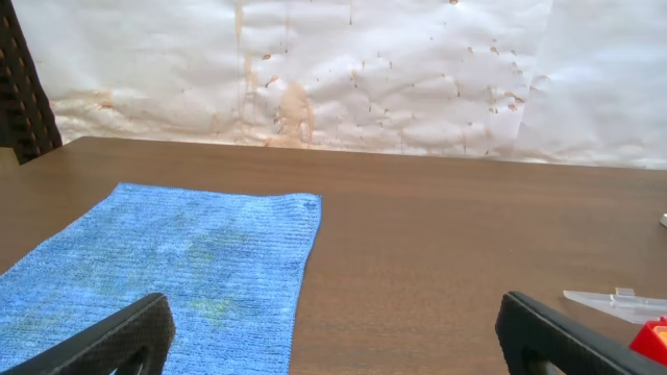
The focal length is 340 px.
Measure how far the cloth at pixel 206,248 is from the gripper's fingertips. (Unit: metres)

0.309

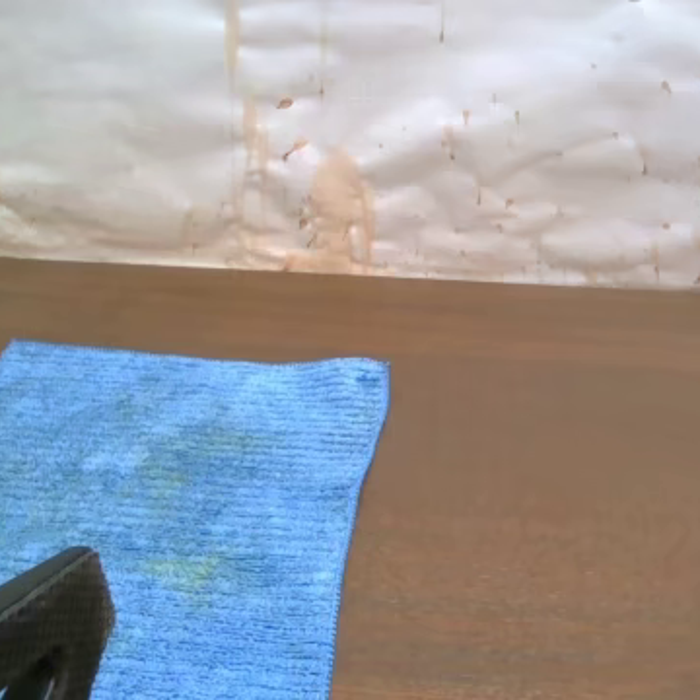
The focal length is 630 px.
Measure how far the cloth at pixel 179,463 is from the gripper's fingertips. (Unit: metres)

0.306

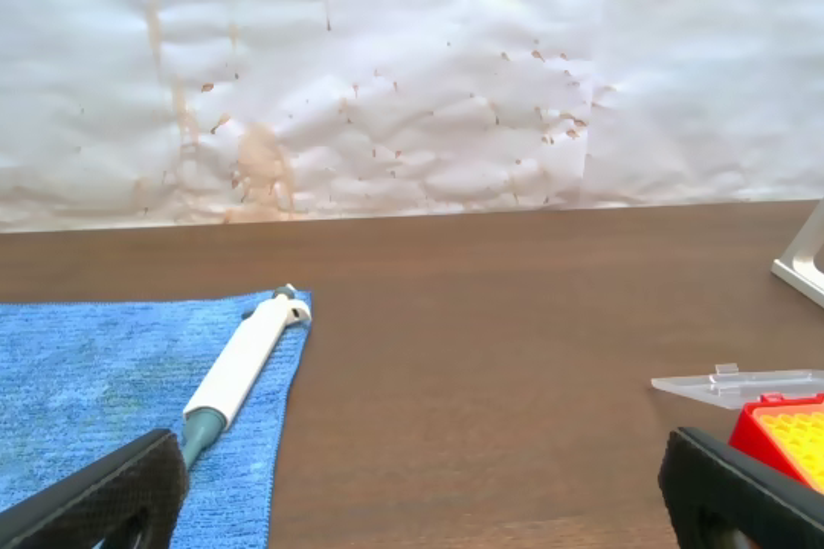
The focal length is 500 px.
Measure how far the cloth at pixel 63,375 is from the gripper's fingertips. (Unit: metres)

0.374

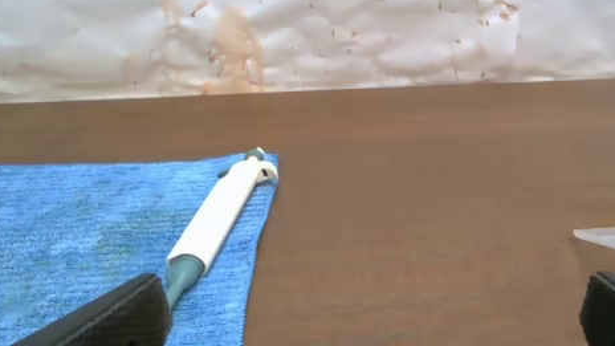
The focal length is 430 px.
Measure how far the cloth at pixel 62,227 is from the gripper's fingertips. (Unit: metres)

0.374

